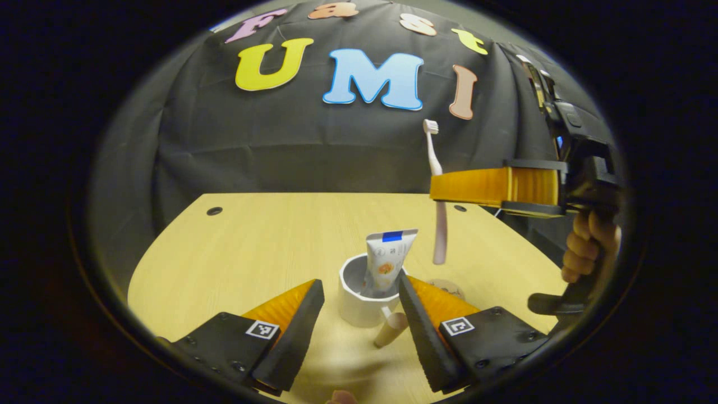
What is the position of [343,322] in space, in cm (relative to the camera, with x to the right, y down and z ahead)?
(-2.3, 19.9, 21.8)

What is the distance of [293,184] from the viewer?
0.644m

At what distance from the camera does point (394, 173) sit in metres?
0.684

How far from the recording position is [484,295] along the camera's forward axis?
0.245 metres

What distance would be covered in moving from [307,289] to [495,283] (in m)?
0.394

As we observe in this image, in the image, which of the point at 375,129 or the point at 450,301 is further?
the point at 375,129

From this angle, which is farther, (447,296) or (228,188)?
(228,188)

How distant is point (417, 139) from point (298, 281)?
648 mm

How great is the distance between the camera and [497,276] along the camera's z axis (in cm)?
29.1

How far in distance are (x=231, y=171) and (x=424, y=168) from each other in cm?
78.2

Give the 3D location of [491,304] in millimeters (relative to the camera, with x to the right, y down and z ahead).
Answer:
(255, 214, 221)

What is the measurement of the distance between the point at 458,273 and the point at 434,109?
2.025ft

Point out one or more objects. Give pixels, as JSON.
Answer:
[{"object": "toothpaste tube", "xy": [387, 263]}, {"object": "white cup", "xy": [359, 301]}, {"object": "toothbrush", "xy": [441, 233]}, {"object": "wooden desktop", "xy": [264, 247]}, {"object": "round coaster", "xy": [449, 287]}]

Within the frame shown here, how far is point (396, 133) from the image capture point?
60.5cm

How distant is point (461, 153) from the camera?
624mm

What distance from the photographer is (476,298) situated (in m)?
0.243

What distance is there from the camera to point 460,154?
2.059 feet

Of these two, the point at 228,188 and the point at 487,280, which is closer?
the point at 487,280
